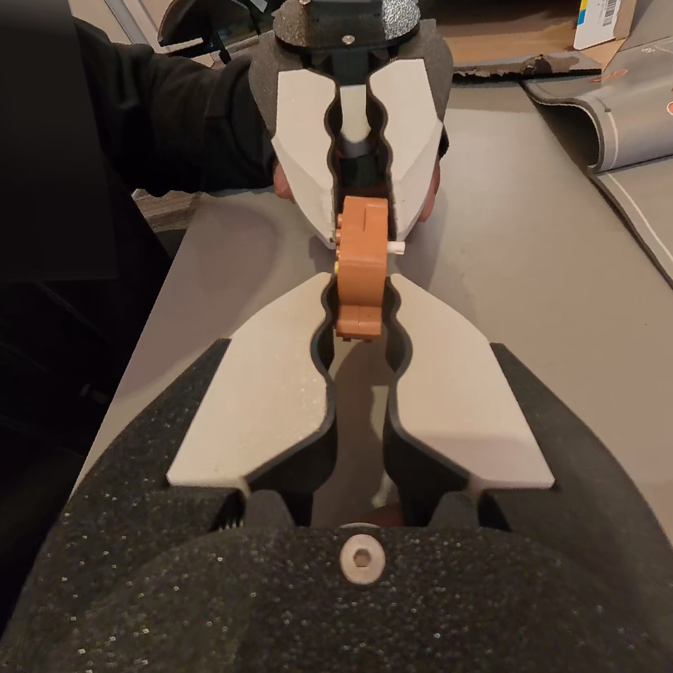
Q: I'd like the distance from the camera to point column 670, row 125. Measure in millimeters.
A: 182 mm
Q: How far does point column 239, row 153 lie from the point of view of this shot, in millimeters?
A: 305 mm
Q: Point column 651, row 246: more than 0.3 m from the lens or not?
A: no
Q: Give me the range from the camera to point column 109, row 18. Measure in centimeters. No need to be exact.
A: 248 cm
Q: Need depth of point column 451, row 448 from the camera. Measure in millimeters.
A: 69 mm
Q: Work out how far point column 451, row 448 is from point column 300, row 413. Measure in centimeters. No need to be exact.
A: 3 cm
